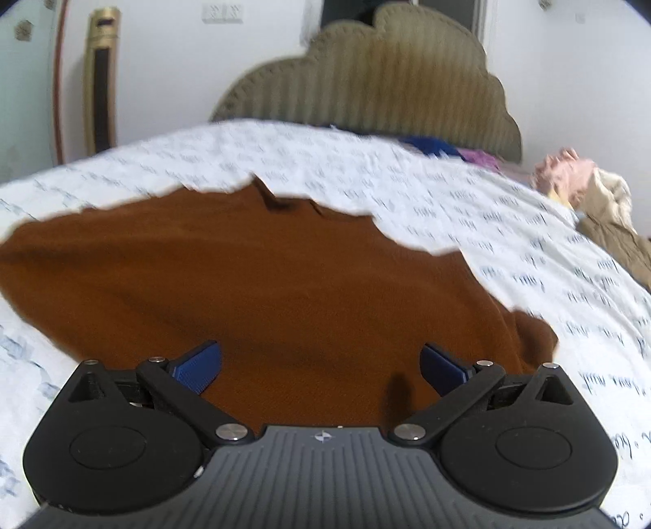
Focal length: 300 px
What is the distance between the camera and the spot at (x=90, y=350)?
around 13.9 cm
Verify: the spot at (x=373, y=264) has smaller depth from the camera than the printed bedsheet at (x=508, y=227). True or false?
true
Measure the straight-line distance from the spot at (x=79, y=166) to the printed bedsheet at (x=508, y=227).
around 71.8 cm
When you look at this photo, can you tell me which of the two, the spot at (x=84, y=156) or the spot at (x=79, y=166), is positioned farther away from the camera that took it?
the spot at (x=84, y=156)
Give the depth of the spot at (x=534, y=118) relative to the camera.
around 167.4 cm
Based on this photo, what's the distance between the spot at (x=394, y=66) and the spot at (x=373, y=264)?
around 142.6 cm
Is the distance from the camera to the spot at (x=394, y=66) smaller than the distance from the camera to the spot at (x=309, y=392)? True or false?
false
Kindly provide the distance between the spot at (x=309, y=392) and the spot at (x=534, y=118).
around 256.0 cm
